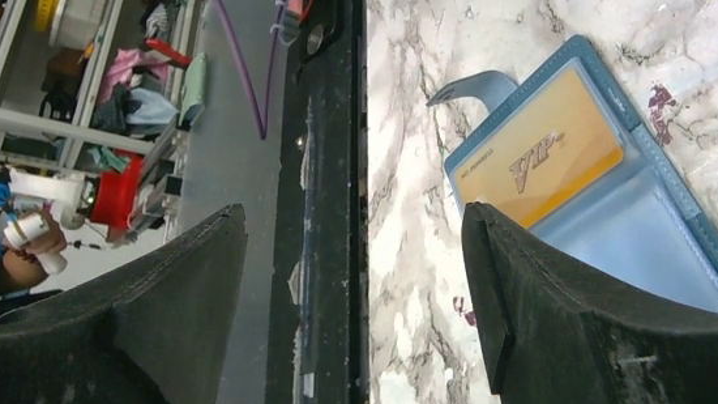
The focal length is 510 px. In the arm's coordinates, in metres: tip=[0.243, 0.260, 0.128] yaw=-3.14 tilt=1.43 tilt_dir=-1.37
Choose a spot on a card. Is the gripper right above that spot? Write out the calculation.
Card: at (556, 145)
Going straight down, the gripper lands at: (590, 269)
Gap right in the image ≈ 0.003 m
Gap up in the image ≈ 0.053 m
Image right, in the arm's axes = (cos(yaw), sin(yaw)) = (cos(-3.14), sin(-3.14)) = (-1.000, -0.002)
Image up, in the arm's axes = (-sin(yaw), cos(yaw)) = (0.002, -1.000)
Move = gap right × image right + gap up × image up = 0.003 × (-1.000, -0.002) + 0.053 × (0.002, -1.000) = (-0.003, -0.053) m
New position = tip + move = (0.243, 0.260) + (-0.003, -0.053) = (0.240, 0.207) m
Length of the move = √((-0.003)² + (-0.053)²) = 0.053 m
Lined up (within 0.02 m)? 0.053 ≥ 0.02, so no
